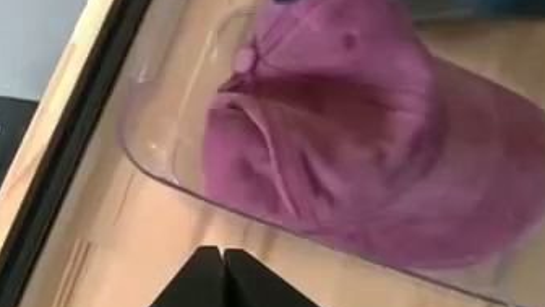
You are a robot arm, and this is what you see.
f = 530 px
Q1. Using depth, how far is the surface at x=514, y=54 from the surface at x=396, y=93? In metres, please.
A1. 0.138 m.

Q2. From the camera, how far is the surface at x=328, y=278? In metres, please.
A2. 0.340 m.

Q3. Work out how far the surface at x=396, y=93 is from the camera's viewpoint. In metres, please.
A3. 0.295 m.

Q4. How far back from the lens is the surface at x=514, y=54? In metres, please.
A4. 0.389 m.

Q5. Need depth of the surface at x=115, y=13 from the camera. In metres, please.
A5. 0.362 m.

